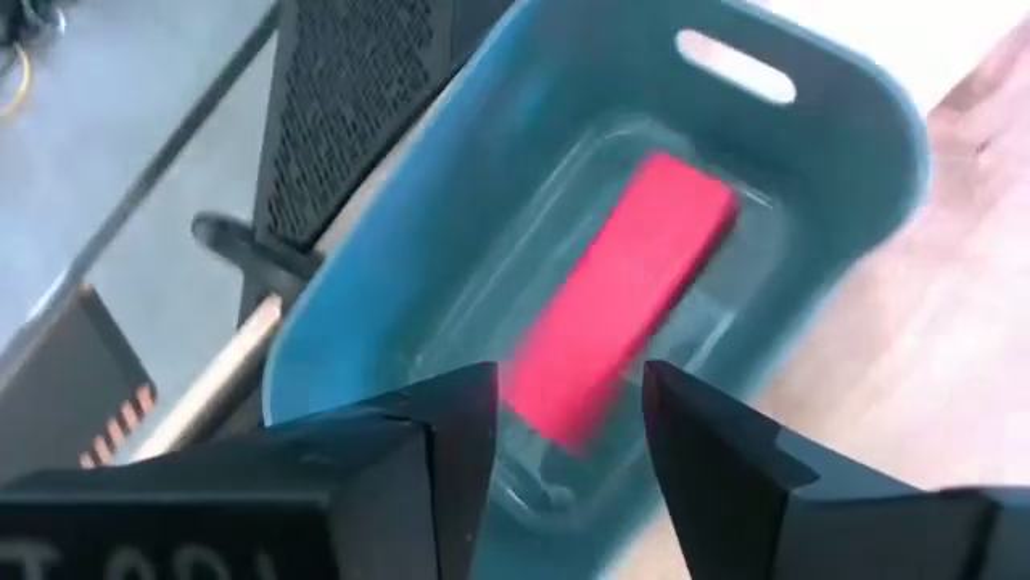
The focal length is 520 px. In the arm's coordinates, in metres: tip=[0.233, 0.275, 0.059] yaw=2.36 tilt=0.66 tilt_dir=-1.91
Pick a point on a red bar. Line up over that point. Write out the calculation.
Red bar: at (620, 290)
Spot straight below the gripper: (610, 397)
Gap right in the picture: about 0.005 m
Gap up in the picture: about 0.032 m
Picture right, in the arm's axes = (cos(yaw), sin(yaw)) = (cos(2.36), sin(2.36)) = (-0.710, 0.704)
Picture up, in the arm's axes = (-sin(yaw), cos(yaw)) = (-0.704, -0.710)
Move = gap right * picture right + gap up * picture up = 0.005 * (-0.710, 0.704) + 0.032 * (-0.704, -0.710) = (-0.026, -0.019) m
New position = tip + move = (0.233, 0.275) + (-0.026, -0.019) = (0.207, 0.256) m
Length of the move = sqrt((-0.026)^2 + (-0.019)^2) = 0.032 m
Lined up to begin with (within 0.02 m)? 0.032 >= 0.02, so no
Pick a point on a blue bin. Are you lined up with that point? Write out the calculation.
Blue bin: at (837, 153)
Spot straight below the gripper: (610, 397)
Gap right in the picture: about 0.063 m
Gap up in the picture: about 0.056 m
Picture right, in the arm's axes = (cos(yaw), sin(yaw)) = (cos(2.36), sin(2.36)) = (-0.710, 0.704)
Picture up, in the arm's axes = (-sin(yaw), cos(yaw)) = (-0.704, -0.710)
Move = gap right * picture right + gap up * picture up = 0.063 * (-0.710, 0.704) + 0.056 * (-0.704, -0.710) = (-0.084, 0.005) m
New position = tip + move = (0.233, 0.275) + (-0.084, 0.005) = (0.149, 0.280) m
Length of the move = sqrt((-0.084)^2 + 0.005^2) = 0.084 m
Lined up (within 0.02 m)? 0.084 >= 0.02, so no
